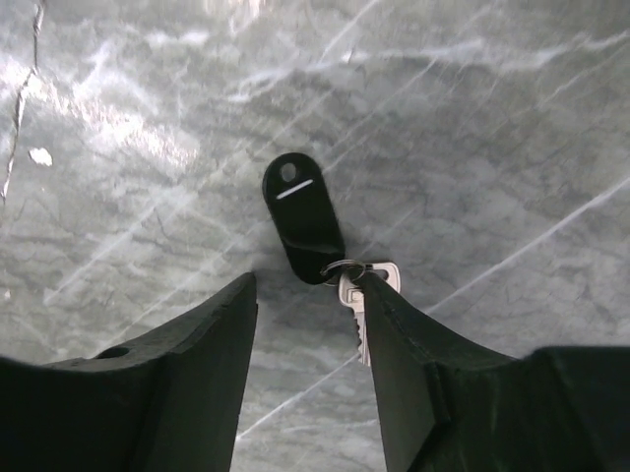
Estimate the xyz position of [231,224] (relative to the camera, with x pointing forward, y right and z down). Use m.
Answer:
(0.141, -0.033, -0.003)

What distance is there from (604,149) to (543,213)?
2.9 centimetres

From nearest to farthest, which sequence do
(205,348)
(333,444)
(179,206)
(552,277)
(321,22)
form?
(205,348) → (321,22) → (179,206) → (552,277) → (333,444)

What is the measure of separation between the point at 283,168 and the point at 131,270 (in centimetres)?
7.1

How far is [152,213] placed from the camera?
13.8 centimetres

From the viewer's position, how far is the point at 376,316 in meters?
0.114

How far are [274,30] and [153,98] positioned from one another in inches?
1.71

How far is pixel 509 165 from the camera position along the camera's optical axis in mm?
136

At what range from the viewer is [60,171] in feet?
0.425

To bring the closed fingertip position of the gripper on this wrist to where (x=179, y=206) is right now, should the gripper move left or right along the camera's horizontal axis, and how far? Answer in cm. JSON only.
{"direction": "left", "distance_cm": 4.5}

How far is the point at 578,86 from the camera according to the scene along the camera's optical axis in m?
0.126

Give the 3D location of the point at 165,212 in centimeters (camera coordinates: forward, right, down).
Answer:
(13.8, -5.6, -0.8)

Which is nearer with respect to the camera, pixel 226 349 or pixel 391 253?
pixel 226 349

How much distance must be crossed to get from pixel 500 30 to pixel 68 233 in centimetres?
16.1

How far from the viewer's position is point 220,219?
0.140m

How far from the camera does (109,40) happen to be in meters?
0.114

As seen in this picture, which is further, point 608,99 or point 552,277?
point 552,277

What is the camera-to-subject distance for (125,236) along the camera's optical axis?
141 mm

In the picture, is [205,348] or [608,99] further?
[608,99]

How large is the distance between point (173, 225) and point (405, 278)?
9.0 centimetres

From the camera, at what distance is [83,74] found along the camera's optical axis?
0.117 metres

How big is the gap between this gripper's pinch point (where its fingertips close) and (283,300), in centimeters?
1.5

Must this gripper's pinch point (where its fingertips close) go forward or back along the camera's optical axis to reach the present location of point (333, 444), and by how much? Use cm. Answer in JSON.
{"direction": "forward", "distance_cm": 4.5}

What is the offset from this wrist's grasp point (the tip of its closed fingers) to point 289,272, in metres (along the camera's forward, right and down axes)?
(0.001, -0.007, -0.003)

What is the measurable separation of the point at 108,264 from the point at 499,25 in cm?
15.7

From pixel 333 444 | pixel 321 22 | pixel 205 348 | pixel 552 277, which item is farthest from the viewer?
pixel 333 444

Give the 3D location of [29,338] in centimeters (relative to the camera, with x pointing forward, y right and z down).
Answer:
(15.8, -12.1, 4.3)
